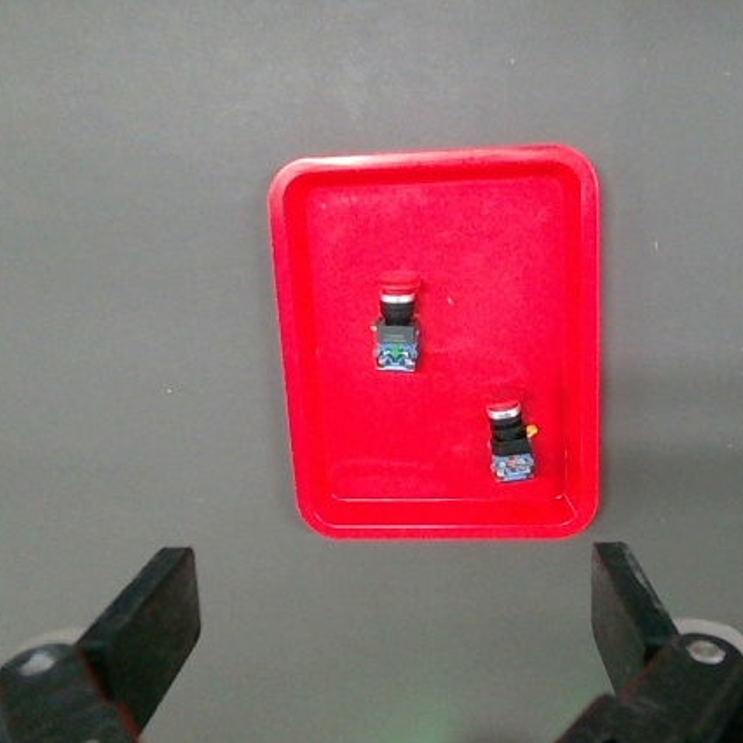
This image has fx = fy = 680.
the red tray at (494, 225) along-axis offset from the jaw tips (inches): 16.2
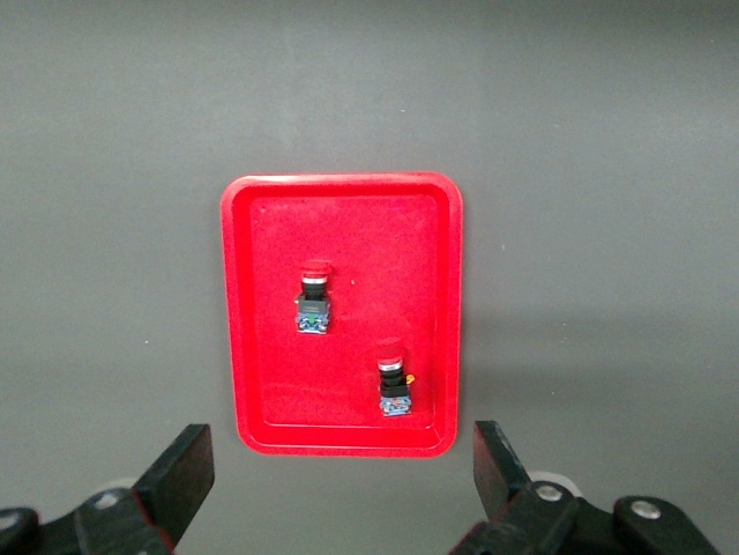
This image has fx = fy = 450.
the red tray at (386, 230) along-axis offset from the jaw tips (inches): 14.1
